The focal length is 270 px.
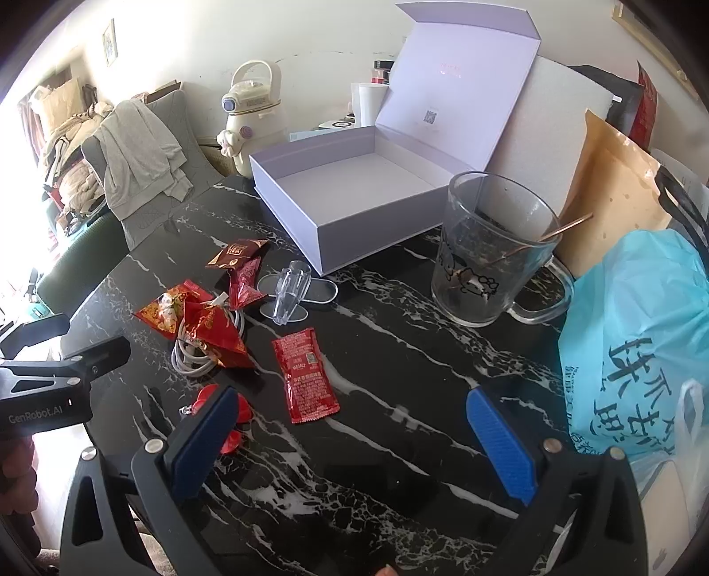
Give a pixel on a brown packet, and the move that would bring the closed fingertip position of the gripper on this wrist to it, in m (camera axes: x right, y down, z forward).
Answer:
(237,255), offset (-0.118, -0.089, 0.128)

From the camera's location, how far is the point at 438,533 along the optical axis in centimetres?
12.9

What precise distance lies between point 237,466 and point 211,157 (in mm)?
1170

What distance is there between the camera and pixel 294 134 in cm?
43.7

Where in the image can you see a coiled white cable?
[195, 359]

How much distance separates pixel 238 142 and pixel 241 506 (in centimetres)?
41.8

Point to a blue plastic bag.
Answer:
[638, 346]

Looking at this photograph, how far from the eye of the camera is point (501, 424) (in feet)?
0.25

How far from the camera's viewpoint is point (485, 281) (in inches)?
6.60

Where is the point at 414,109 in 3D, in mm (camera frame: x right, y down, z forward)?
(90, -292, 319)

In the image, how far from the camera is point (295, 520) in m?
0.14

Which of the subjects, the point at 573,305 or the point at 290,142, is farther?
the point at 290,142

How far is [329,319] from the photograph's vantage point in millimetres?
230

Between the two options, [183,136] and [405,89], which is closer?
[405,89]

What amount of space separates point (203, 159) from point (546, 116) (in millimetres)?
1049

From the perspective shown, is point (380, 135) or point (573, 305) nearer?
point (573, 305)

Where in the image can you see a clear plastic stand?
[290, 293]

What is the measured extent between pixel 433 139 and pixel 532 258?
0.866 ft

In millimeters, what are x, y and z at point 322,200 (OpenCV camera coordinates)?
(-39, -137, 331)

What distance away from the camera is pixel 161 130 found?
62.6cm

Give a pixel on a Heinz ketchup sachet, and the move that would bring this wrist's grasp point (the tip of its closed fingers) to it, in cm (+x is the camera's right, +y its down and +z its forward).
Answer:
[306, 381], offset (-3.5, 1.7, 6.1)

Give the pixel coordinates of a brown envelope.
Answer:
[612, 200]

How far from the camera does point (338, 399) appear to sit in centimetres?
19.0
